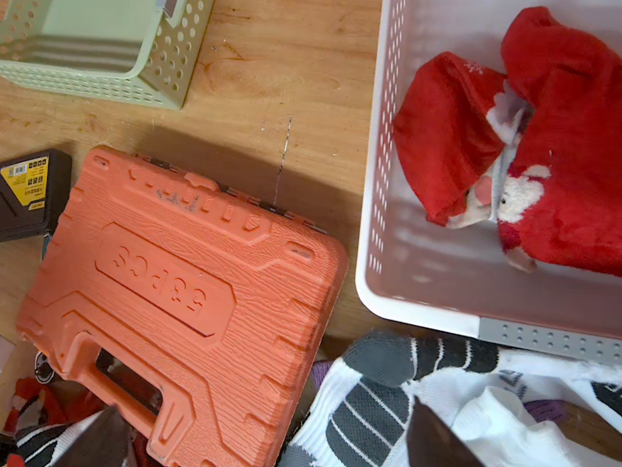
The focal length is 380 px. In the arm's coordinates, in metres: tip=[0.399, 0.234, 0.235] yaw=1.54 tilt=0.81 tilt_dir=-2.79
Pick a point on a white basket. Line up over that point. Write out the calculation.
White basket: at (375, 176)
Where the gripper would land: (359, 368)
Error right in the picture ~ 0.019 m
Error up in the picture ~ 0.110 m
Picture right, in the arm's axes = (cos(yaw), sin(yaw)) = (cos(1.54), sin(1.54)) = (0.031, 1.000)
Picture up, in the arm's axes = (-sin(yaw), cos(yaw)) = (-1.000, 0.031)
Move = error right * picture right + error up * picture up = 0.019 * (0.031, 1.000) + 0.110 * (-1.000, 0.031) = (-0.109, 0.022) m
New position = tip + move = (0.399, 0.234) + (-0.109, 0.022) = (0.290, 0.256) m
Distance to move = sqrt((-0.109)**2 + 0.022**2) = 0.111 m
Lined up before the move (within 0.02 m)? 0.111 >= 0.02, so no
